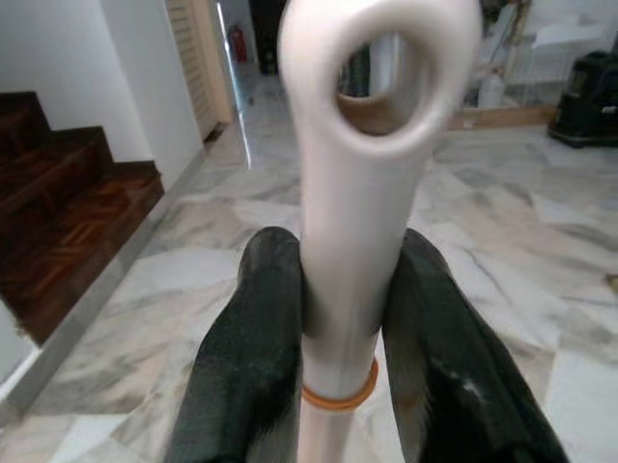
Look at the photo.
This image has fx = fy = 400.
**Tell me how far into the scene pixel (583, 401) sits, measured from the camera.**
Its depth is about 84.3 cm.

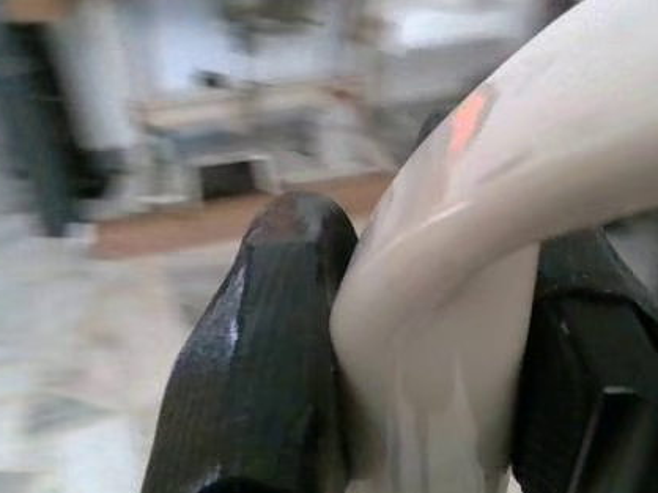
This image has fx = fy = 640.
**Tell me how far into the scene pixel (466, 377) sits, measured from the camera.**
Its depth is about 6.4 cm.

